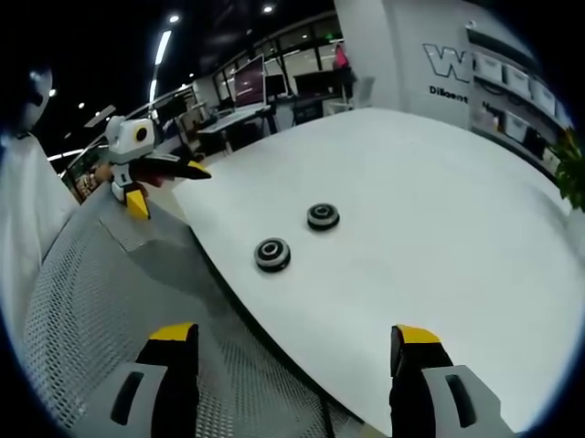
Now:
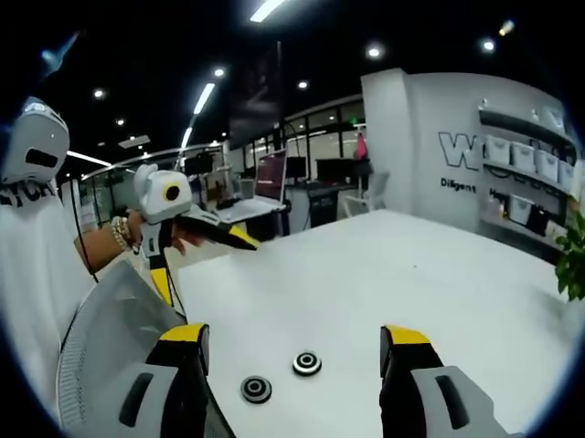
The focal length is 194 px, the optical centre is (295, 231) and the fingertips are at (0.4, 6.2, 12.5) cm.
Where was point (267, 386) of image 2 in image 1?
[284, 245]
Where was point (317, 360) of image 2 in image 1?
[334, 212]
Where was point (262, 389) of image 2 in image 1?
[279, 250]
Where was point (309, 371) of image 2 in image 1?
[325, 224]
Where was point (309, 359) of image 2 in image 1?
[325, 210]
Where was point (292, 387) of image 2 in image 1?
[308, 248]
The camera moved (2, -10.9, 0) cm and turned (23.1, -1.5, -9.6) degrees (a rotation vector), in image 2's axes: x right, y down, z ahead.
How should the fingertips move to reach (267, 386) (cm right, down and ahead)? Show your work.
Match in image 1: (284, 245)
Lens distortion: too large to triangulate
Depth: about 20.0 cm
Right of the camera: about -3.7 cm
Down from the camera: about 21.1 cm
Offset = (right, down, depth) - fingertips = (-3.7, 21.1, 20.0) - (0.4, 6.2, 12.5) = (-4.1, 14.9, 7.5) cm
If I closed now, would that point be between the fingertips? no
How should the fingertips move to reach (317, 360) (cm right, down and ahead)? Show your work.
Match in image 1: (334, 212)
Lens distortion: too large to triangulate
Depth: about 24.1 cm
Right of the camera: about 3.4 cm
Down from the camera: about 19.3 cm
Offset = (right, down, depth) - fingertips = (3.4, 19.3, 24.1) - (0.4, 6.2, 12.5) = (3.0, 13.1, 11.6) cm
If I closed now, would that point be between the fingertips? no
